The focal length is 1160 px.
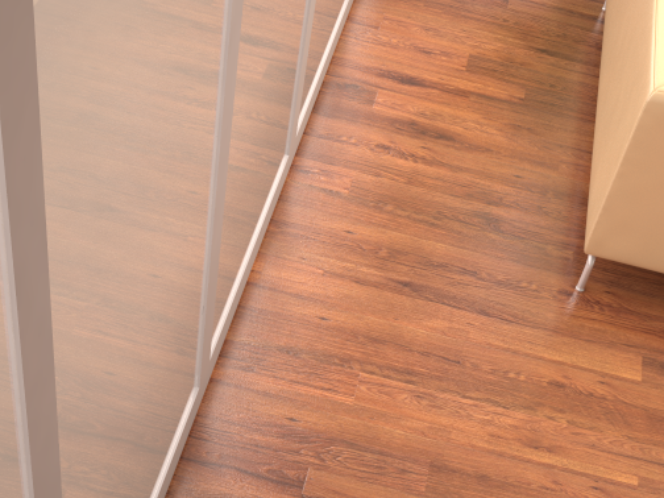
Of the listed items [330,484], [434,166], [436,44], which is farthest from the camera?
[436,44]

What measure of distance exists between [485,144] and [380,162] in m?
0.43

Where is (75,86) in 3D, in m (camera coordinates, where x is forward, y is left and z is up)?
(1.47, 0.31, 0.20)

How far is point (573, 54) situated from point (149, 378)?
2895mm

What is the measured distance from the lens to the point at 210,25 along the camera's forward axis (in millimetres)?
2165

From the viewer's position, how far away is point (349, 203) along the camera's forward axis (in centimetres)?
389

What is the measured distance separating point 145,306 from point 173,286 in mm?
228

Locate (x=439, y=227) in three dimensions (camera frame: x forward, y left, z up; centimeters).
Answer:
(387, -36, 7)

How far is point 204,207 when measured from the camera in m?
2.56

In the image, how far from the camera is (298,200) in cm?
387

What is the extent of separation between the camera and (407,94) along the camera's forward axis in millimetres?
4375

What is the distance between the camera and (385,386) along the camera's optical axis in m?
3.35

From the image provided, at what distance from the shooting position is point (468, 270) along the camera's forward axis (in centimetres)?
374

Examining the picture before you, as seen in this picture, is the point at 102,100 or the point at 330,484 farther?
the point at 330,484

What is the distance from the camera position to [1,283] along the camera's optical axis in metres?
1.37

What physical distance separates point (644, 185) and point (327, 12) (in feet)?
4.12

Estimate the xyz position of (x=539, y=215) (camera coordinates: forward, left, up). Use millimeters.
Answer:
(3990, -715, 115)

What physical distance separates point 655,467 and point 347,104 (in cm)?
176

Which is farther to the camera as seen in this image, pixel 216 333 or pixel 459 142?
pixel 459 142

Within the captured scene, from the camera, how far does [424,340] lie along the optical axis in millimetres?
3496

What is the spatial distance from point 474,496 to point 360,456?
331 mm

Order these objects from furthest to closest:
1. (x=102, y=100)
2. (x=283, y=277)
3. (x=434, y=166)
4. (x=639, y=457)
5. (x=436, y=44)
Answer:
(x=436, y=44)
(x=434, y=166)
(x=283, y=277)
(x=639, y=457)
(x=102, y=100)
